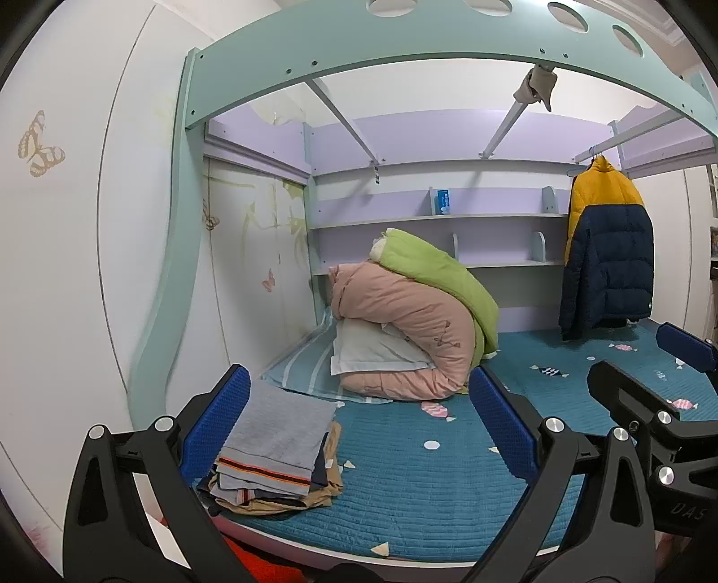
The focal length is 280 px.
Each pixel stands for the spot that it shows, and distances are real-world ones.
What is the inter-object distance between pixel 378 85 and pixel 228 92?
44.76 inches

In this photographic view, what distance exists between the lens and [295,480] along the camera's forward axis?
43.0 cm

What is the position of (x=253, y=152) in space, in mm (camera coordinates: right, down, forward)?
(-415, -543, 931)

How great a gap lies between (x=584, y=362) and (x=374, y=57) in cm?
133.2

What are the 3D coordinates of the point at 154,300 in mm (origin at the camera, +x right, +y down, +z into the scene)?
(-528, 27, 569)

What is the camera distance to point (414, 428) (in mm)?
751

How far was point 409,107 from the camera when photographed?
4.226 ft

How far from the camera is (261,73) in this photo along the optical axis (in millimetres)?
492

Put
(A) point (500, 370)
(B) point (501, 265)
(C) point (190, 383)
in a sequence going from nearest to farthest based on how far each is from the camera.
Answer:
1. (C) point (190, 383)
2. (A) point (500, 370)
3. (B) point (501, 265)

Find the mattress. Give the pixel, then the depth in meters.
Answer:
(426, 502), 0.466 meters

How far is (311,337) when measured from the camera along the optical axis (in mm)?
1414

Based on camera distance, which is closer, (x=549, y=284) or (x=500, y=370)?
(x=500, y=370)

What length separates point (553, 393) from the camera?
75.4 cm

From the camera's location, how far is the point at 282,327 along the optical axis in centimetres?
122.7

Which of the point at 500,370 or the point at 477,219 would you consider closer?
the point at 500,370

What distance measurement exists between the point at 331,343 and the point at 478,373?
3.794ft

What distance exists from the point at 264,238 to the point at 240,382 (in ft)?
3.56

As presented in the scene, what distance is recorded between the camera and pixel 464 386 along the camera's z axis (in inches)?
36.01
